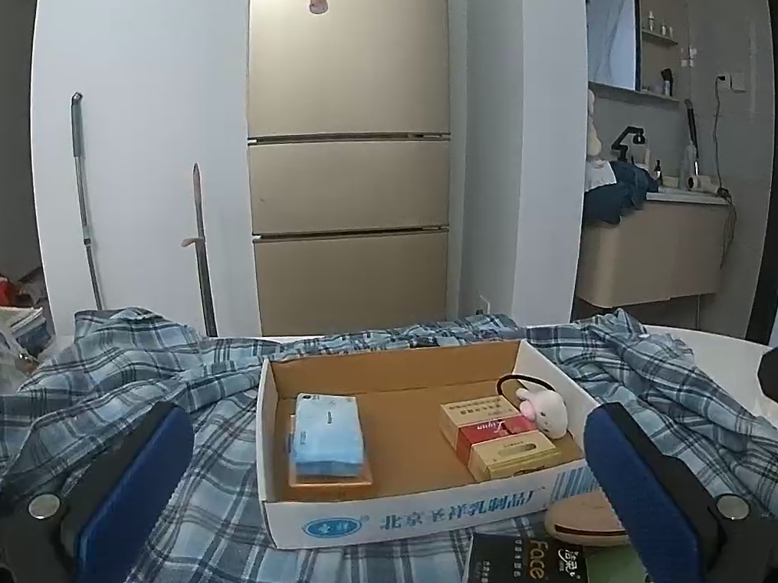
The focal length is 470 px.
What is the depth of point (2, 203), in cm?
250.2
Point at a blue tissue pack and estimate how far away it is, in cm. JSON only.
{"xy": [328, 445], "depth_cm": 26.4}
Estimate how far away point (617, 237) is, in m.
1.452
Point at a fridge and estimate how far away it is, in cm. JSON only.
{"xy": [349, 33], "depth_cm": 107.9}
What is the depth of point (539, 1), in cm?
122.5
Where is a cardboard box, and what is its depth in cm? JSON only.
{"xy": [400, 448], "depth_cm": 33.6}
